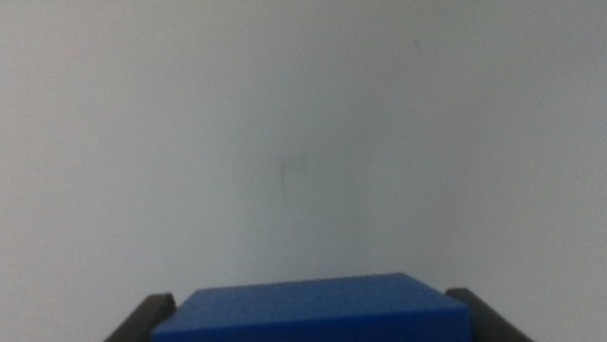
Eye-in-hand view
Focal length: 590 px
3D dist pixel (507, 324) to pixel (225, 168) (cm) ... 10.4
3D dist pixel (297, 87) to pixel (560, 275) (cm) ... 10.2
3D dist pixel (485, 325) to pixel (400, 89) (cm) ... 10.1
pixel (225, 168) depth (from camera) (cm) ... 18.1
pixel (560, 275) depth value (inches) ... 7.4
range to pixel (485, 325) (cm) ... 9.9
